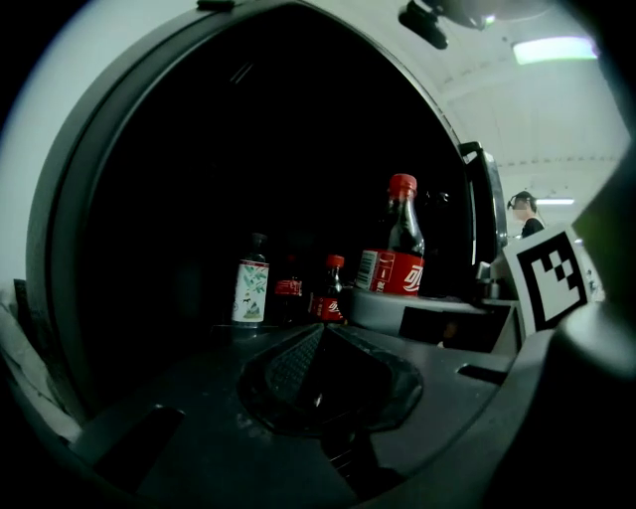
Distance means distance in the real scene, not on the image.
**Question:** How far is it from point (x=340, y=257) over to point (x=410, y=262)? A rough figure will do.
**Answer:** around 12 cm

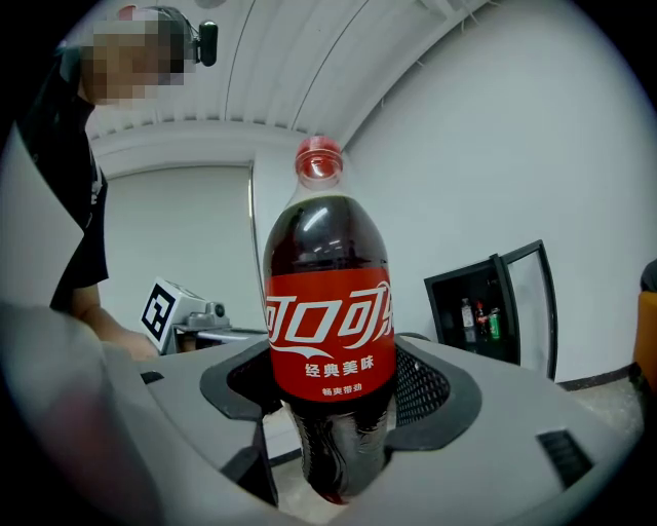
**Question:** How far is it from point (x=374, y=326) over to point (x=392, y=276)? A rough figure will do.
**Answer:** around 133 cm

